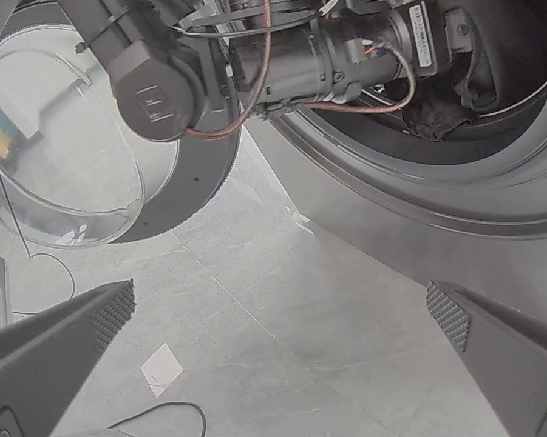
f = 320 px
(1) I need to know which is nearer the camera, the point at (x=90, y=60) or the point at (x=382, y=64). Answer in JSON.
Solution: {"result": "point at (x=382, y=64)"}
(2) Distance of the point at (x=527, y=166) from camera < 300 mm? Answer in JSON.
Solution: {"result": true}
(3) How far does the camera sit from the point at (x=515, y=270)? Answer in mm. Answer in JSON.
Solution: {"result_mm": 289}
(4) Camera-to-point at (x=270, y=375) range? Answer in mm. Answer in JSON.
Solution: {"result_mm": 559}
(5) I'd like the distance from the camera to the point at (x=23, y=41). Answer in mm. Answer in JSON.
Solution: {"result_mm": 258}
(6) How far is the point at (x=425, y=337) from me, looking through this camera? Answer in mm. Answer in JSON.
Solution: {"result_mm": 481}
